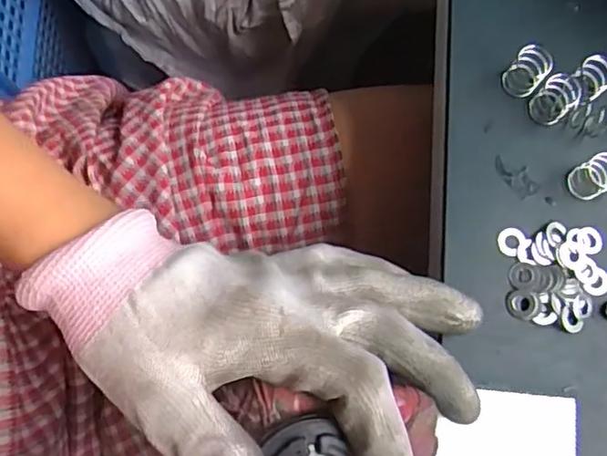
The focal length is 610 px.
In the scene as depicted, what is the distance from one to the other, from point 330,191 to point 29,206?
0.534 feet

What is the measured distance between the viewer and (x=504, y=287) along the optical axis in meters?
0.256

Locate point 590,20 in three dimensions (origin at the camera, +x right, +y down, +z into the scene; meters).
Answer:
(0.133, -0.096, 0.282)

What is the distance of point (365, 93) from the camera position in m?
0.363

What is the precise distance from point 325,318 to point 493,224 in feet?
0.305

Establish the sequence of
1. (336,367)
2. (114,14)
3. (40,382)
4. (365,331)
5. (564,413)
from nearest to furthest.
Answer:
(336,367) < (365,331) < (564,413) < (40,382) < (114,14)

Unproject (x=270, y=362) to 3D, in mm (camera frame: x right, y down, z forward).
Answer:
(-11, 45, 204)

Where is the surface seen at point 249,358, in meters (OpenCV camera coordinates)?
(-0.018, 0.044, 0.205)

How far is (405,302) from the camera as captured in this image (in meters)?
0.239

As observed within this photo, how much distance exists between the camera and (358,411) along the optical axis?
195mm

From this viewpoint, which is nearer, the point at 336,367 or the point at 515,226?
the point at 336,367

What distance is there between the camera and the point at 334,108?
35.2 cm

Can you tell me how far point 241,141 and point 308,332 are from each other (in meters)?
0.168

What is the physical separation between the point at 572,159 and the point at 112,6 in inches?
15.54

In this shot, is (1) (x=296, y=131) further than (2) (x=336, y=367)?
Yes

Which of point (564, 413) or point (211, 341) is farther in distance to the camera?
point (564, 413)

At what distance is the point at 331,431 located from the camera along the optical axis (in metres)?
0.206

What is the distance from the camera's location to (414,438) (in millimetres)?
215

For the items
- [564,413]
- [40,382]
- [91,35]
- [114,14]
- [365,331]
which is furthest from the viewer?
[91,35]

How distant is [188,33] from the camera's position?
19.81 inches

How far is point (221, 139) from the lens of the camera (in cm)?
35.1

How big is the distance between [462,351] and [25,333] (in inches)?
9.10
